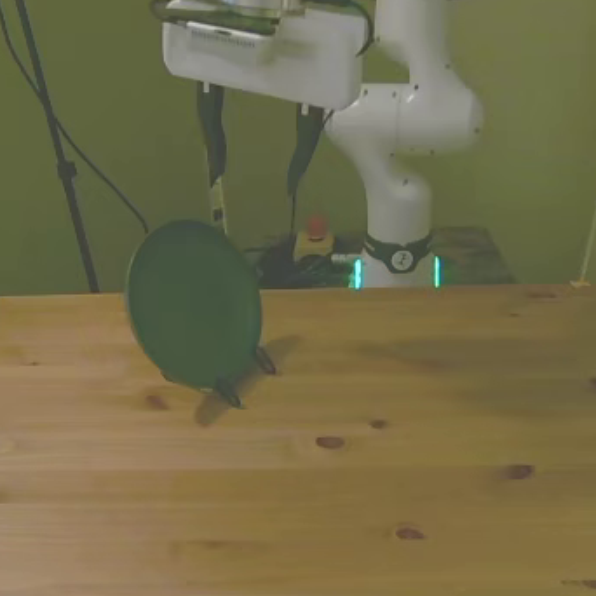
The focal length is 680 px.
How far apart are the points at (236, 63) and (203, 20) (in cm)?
4.9
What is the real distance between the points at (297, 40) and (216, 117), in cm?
12.5
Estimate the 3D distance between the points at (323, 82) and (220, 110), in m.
0.130
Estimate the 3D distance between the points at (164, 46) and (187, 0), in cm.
5.6
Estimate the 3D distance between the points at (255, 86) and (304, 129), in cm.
6.1
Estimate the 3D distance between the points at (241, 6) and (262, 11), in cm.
2.1
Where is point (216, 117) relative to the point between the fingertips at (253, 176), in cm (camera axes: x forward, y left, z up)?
-2.8, 3.5, 5.4
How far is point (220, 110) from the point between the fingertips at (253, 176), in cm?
7.4
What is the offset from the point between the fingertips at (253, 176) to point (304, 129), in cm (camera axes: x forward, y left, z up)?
-6.6, -5.3, 2.9
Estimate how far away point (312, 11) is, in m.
0.595
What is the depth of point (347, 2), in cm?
57.8
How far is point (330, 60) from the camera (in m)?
0.597
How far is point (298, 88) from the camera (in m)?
0.623
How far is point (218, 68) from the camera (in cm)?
64.8
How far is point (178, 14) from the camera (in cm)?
63.5
